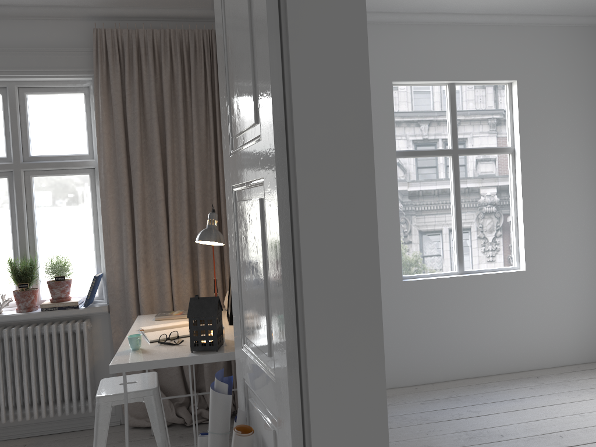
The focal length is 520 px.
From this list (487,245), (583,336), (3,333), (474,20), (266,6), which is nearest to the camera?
(266,6)

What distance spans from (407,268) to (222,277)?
4433 mm

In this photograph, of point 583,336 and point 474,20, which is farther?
point 583,336

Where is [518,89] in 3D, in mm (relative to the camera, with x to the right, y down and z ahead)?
(1733, -1037, 4061)

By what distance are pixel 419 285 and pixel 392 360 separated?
23.7 inches

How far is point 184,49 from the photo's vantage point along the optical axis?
348 centimetres

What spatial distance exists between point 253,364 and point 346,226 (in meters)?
0.65

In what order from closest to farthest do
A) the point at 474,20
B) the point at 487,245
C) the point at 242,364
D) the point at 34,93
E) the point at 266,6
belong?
the point at 266,6 → the point at 242,364 → the point at 34,93 → the point at 474,20 → the point at 487,245

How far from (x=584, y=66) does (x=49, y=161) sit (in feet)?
13.6

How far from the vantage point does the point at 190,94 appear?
138 inches

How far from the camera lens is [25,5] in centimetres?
329

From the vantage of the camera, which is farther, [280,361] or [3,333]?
[3,333]

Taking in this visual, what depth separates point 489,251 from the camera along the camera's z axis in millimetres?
7693

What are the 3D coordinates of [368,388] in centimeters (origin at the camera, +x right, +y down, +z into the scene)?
(20, 47, 146)

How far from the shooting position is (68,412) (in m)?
3.34

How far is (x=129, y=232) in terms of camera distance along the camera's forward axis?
3.38 meters

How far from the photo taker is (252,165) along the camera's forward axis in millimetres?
1628

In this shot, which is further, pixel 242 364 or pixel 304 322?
pixel 242 364

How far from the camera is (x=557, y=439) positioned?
2931 mm

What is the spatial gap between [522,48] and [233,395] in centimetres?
340

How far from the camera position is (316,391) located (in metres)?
1.43

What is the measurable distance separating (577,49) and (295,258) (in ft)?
12.6

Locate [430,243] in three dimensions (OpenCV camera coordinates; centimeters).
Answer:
(194, 32, 751)
